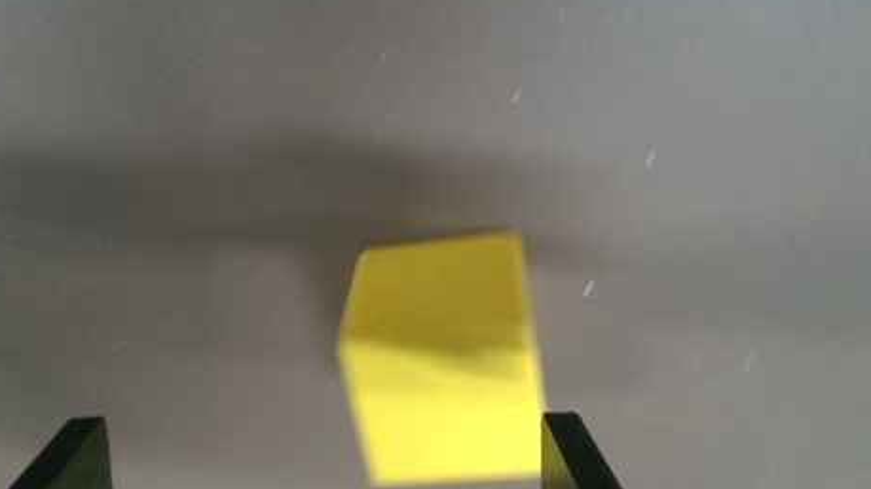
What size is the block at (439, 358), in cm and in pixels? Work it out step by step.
Real size ≈ 6.8 cm
Edge pixels: (424, 243), (455, 480)
Size in pixels = sqrt((455 - 424)^2 + (480 - 243)^2) = 239 px
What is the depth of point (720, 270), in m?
0.23
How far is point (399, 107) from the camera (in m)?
0.22
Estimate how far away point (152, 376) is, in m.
0.27
